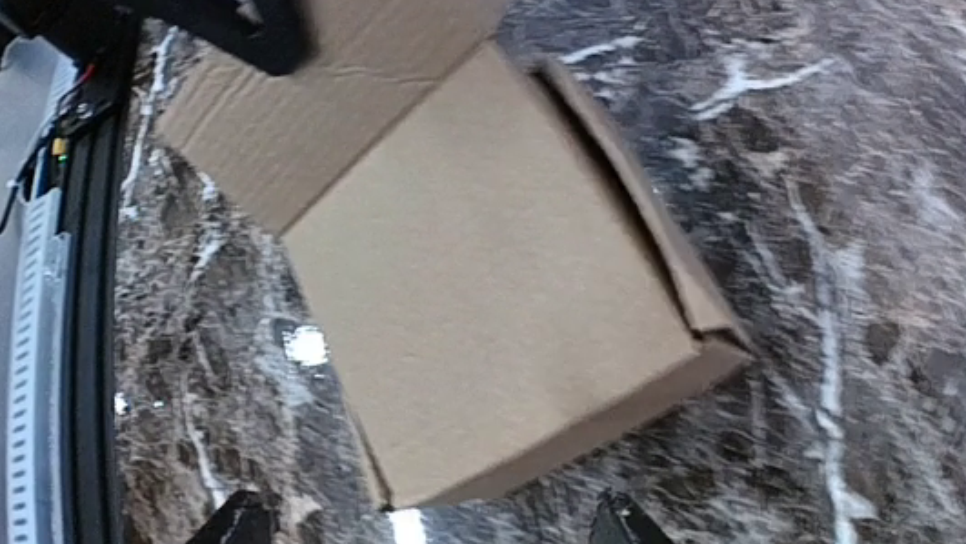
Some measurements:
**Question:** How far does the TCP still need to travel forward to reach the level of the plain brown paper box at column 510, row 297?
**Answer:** 0.072 m

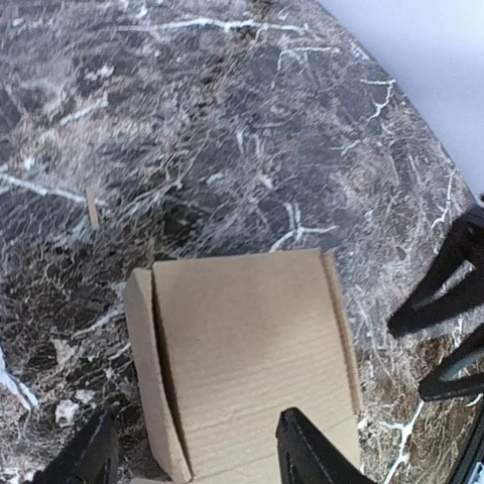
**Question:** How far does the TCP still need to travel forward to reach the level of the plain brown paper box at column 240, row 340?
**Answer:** 0.063 m

